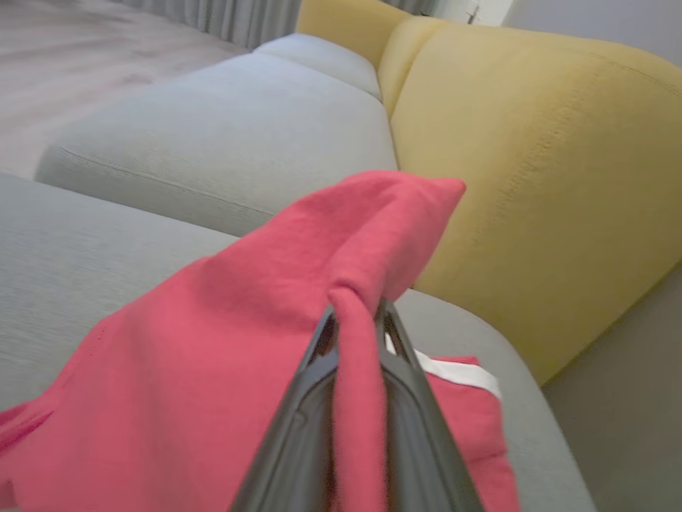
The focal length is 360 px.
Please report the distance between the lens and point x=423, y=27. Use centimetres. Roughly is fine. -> 147 cm
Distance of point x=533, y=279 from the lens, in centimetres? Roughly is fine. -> 48 cm
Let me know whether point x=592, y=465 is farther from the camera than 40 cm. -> yes
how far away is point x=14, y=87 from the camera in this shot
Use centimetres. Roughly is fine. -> 130 cm
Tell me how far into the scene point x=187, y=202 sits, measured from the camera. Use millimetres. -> 494 mm
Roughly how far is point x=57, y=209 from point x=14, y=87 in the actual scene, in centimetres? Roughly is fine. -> 144 cm
